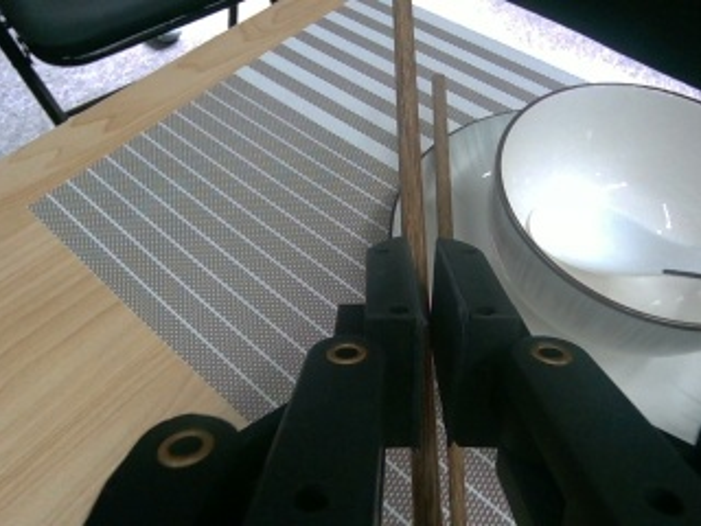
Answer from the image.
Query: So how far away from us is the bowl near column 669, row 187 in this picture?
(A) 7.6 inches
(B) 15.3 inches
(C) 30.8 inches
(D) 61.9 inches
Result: (A) 7.6 inches
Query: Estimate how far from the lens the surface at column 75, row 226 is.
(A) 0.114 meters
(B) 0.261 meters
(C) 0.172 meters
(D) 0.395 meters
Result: (B) 0.261 meters
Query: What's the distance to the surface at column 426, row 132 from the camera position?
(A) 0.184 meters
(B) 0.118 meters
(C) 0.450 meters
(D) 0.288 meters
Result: (D) 0.288 meters
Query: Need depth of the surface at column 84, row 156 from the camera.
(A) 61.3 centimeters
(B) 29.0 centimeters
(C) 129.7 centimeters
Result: (B) 29.0 centimeters
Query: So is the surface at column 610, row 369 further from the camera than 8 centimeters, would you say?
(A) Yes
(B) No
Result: (A) Yes
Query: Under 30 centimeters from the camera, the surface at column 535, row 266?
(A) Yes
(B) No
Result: (A) Yes
